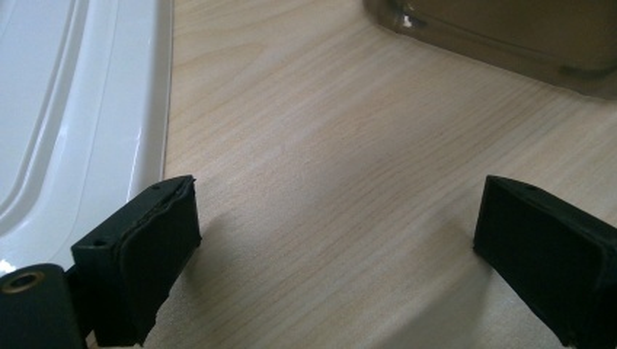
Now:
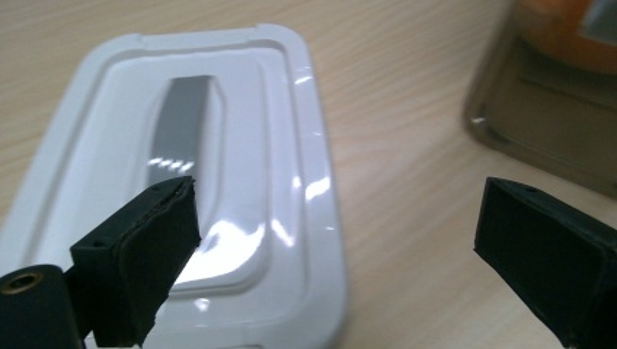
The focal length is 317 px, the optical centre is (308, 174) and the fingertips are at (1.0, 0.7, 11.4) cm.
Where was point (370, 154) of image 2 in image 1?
[228, 52]
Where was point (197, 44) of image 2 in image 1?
out of view
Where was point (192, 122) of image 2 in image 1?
out of view
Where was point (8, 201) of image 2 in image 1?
out of view
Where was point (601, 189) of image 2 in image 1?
[541, 75]
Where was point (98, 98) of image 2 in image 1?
out of view
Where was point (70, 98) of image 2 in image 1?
out of view
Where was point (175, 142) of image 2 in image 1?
out of view
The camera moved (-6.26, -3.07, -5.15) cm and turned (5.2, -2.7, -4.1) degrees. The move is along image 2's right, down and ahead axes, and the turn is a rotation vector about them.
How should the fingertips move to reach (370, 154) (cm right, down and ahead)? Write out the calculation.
Same point in image 1: (228, 52)
Lens distortion: small
Corrected for the turn = (228, 52) rotated by (-5.2, 2.7, 4.1) degrees = (253, 80)
Parallax in x = 253 − 370 = -117 px
Pixels from centre = 253 − 308 = -55 px
Depth = (focal length × move right − pixels from centre × move ahead) ÷ parallax = (317 × (-6.26) − (-55) × (-5.15)) ÷ (-117) = (-1984.42 − 283.25) ÷ (-117) = -2267.67 ÷ (-117) = 19.4 cm
Right of the camera = (x − centre x) × depth ÷ focal length = (370 − 308) × 19.4 ÷ 317 = 3.8 cm
Down from the camera = (y − centre y) × depth ÷ focal length = (154 − 174) × 19.4 ÷ 317 = -1.2 cm
Offset = (right, down, depth) − fingertips = (3.8, -1.2, 19.4) − (1.0, 0.7, 11.4) = (2.8, -1.9, 8.0) cm
Is that point where the fingertips would close? no
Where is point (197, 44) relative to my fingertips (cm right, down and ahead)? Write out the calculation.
Same point in image 1: out of view, so can't triangulate
Depth by eye ≈ 24.5 cm
Right of the camera ≈ -8.7 cm
Down from the camera ≈ -10.2 cm
Offset = (right, down, depth) − fingertips = (-8.7, -10.2, 24.5) − (1.0, 0.7, 11.4) = (-9.7, -10.9, 13.1) cm
Is that point where the fingertips would close? no
